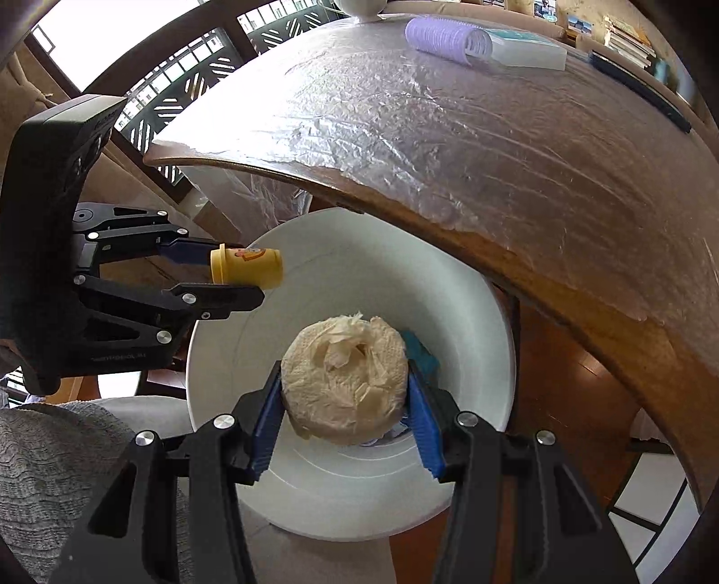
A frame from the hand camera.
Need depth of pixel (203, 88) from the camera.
Estimated at 84.9 cm.

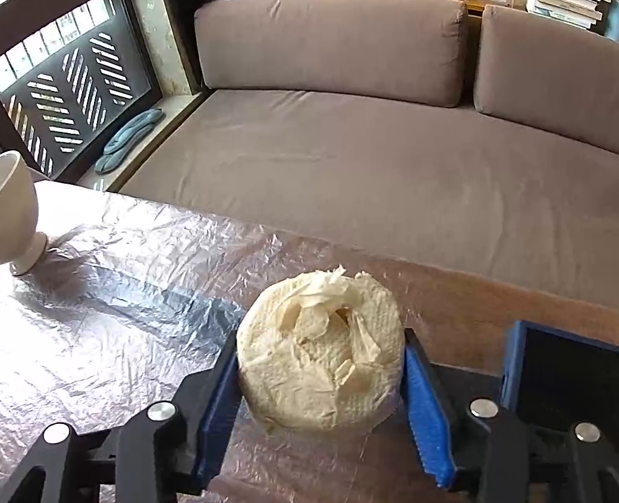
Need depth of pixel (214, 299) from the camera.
Estimated at 19.3 cm.

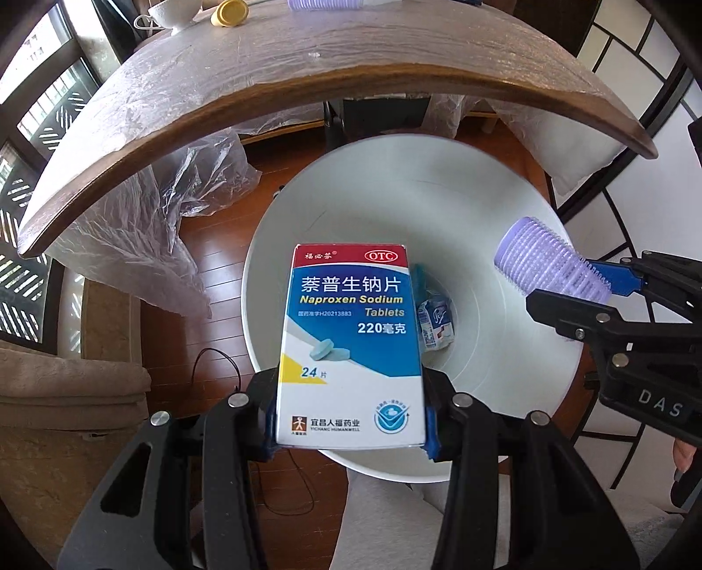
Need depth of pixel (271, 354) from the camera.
Estimated at 19.7 cm.

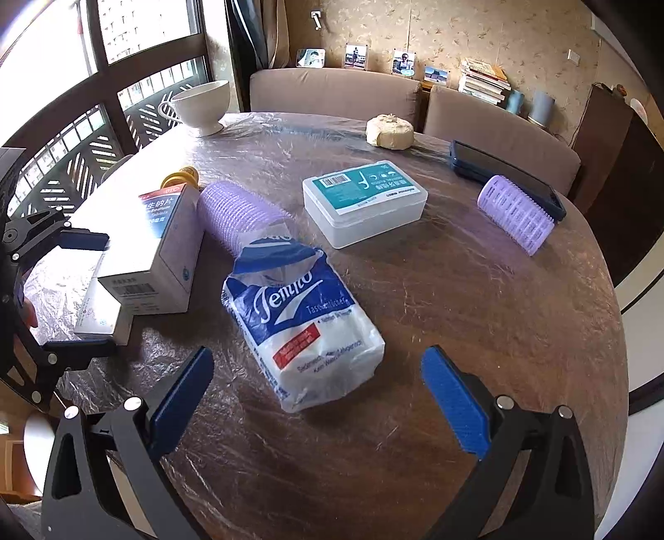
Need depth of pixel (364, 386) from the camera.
Estimated at 12.5 cm.

